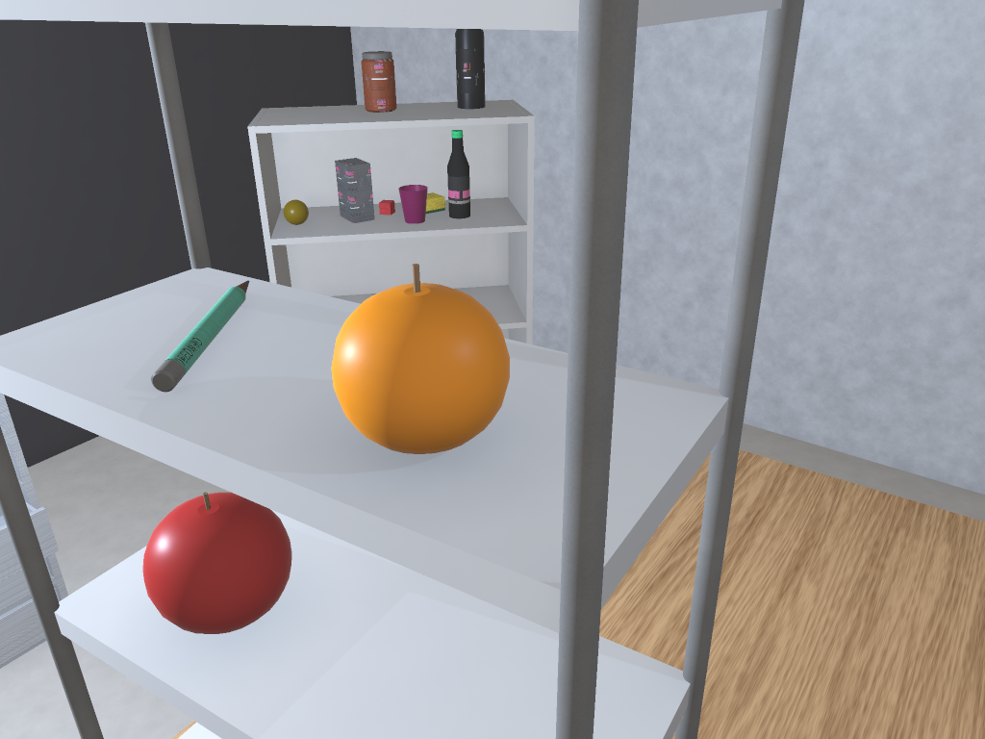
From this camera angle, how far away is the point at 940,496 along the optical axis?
2.445 metres

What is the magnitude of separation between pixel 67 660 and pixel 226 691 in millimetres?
142

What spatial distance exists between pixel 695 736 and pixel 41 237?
2.649 m

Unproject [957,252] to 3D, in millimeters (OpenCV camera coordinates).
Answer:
(1323, -332, 2251)

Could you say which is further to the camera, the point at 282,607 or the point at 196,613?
the point at 282,607

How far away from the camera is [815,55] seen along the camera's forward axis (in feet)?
7.498

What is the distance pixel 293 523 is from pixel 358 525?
0.290 metres

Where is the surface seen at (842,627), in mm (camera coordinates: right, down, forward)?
(315, 233, 714)

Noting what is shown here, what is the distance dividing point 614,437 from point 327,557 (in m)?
0.272

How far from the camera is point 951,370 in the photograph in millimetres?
2374

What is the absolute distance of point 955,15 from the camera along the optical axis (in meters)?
2.056

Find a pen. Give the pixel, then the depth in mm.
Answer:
(198, 339), 387 mm

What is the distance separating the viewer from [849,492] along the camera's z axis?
90.1 centimetres

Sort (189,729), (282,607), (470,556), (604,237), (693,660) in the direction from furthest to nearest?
1. (189,729)
2. (282,607)
3. (693,660)
4. (470,556)
5. (604,237)

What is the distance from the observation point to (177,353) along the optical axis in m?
0.369

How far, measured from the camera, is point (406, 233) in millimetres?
2079

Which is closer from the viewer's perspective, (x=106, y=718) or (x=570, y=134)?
(x=106, y=718)

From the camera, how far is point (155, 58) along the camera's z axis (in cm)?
45.7
